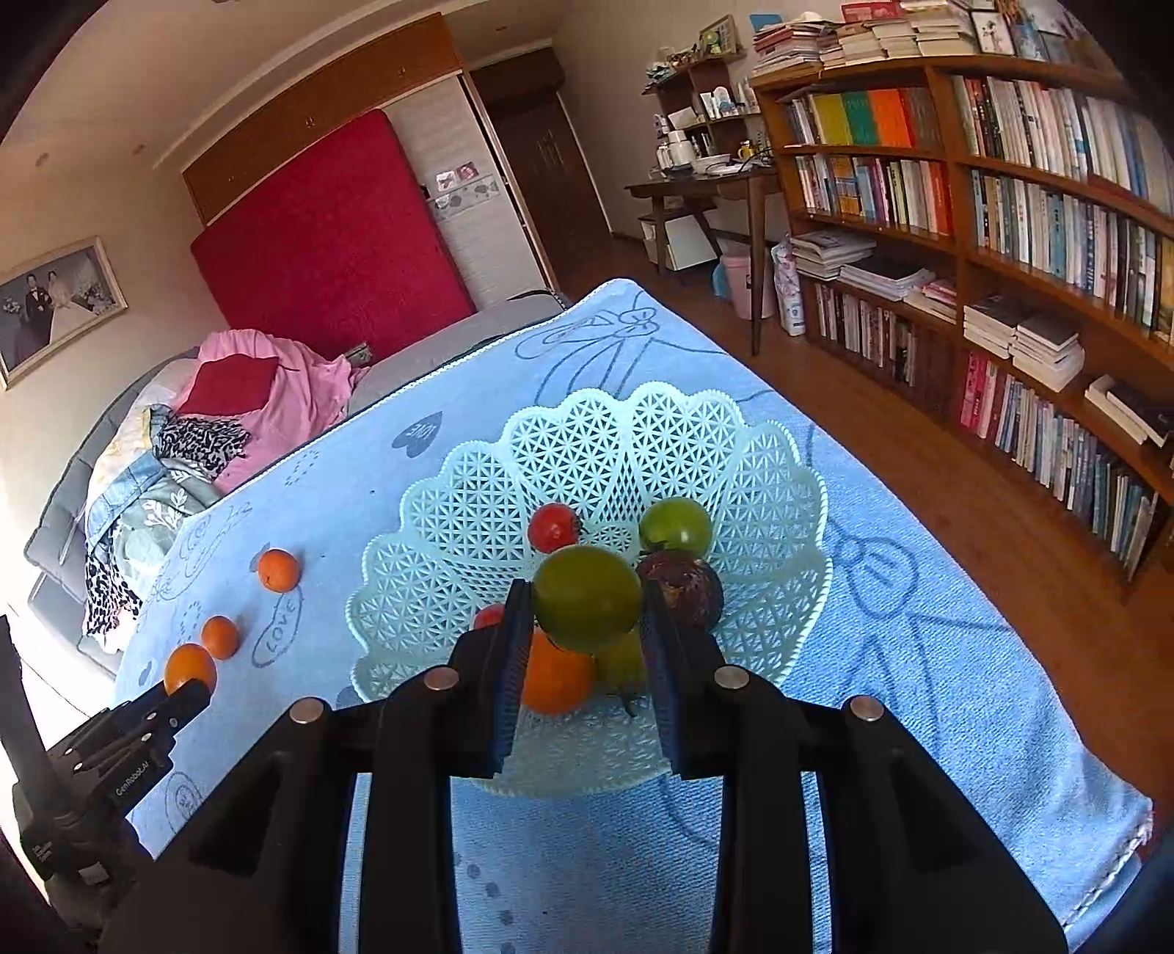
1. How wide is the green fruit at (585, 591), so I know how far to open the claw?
Looks like 0.028 m.
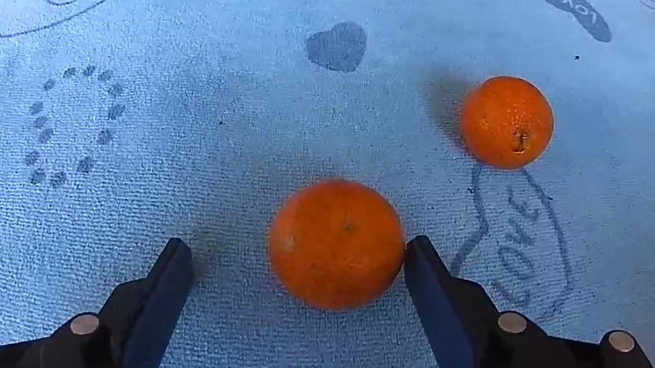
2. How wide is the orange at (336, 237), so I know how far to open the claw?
Looks like 0.038 m.
